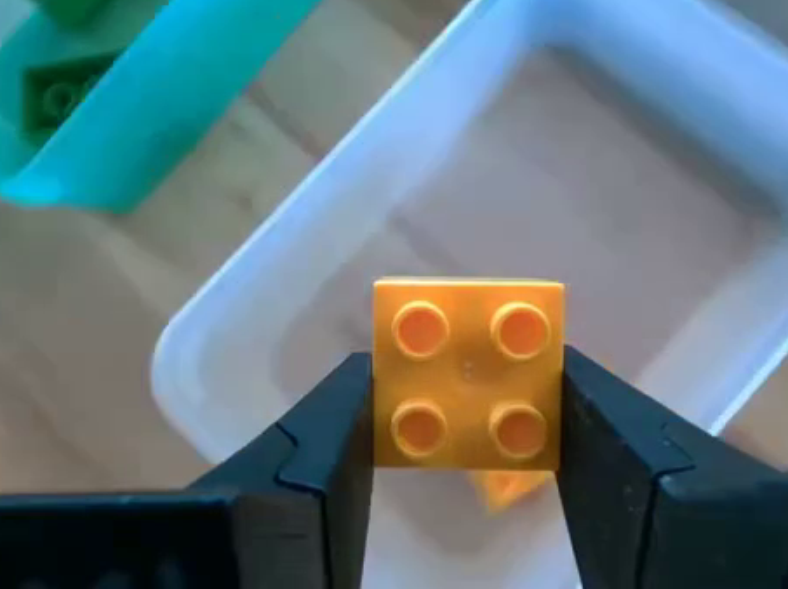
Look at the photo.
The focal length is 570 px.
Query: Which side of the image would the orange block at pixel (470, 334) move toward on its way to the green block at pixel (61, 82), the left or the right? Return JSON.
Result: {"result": "left"}
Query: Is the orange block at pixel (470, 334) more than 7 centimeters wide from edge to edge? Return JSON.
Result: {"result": false}
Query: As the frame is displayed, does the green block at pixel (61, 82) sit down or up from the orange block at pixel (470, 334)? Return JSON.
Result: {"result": "up"}
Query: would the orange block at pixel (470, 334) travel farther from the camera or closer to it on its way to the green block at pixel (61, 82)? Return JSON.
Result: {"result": "farther"}
